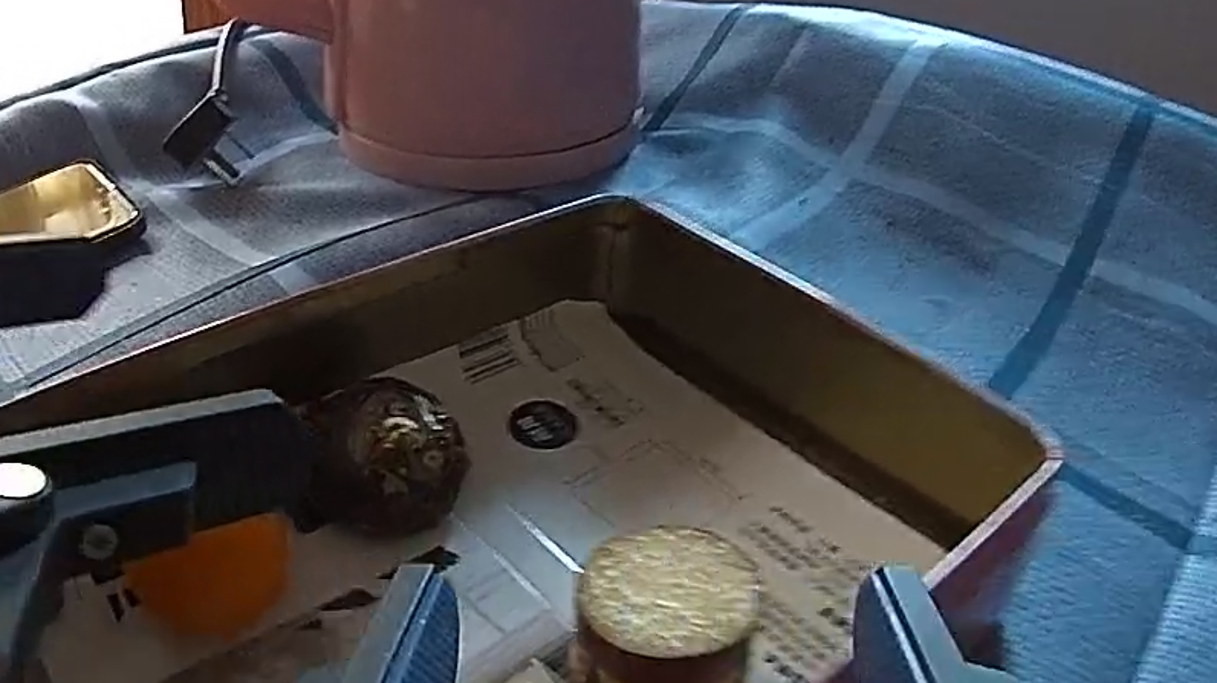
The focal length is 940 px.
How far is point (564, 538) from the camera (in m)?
0.215
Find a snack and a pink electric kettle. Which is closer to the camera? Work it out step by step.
Snack: at (668, 602), depth ≈ 16.3 cm
Pink electric kettle: at (473, 17), depth ≈ 34.5 cm
Depths: 16.3 < 34.5
Answer: snack
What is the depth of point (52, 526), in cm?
9.0
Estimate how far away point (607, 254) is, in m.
0.275
